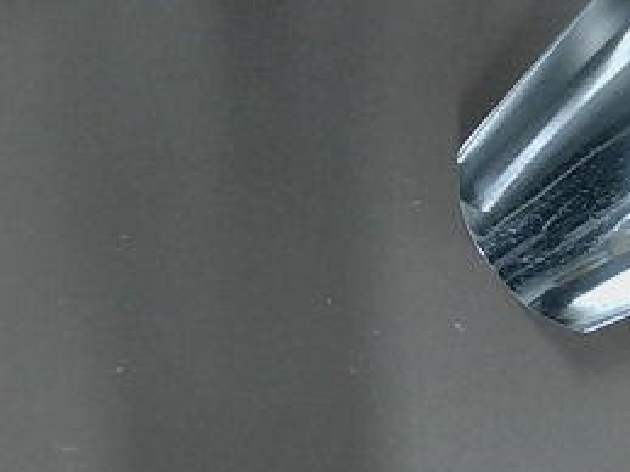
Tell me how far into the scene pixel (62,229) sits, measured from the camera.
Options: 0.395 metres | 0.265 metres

0.395 metres

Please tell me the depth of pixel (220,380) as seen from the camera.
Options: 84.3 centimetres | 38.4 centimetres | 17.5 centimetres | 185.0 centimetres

38.4 centimetres

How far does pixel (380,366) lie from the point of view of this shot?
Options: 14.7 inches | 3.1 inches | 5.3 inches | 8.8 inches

14.7 inches

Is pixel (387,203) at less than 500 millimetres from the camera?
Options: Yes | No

Yes

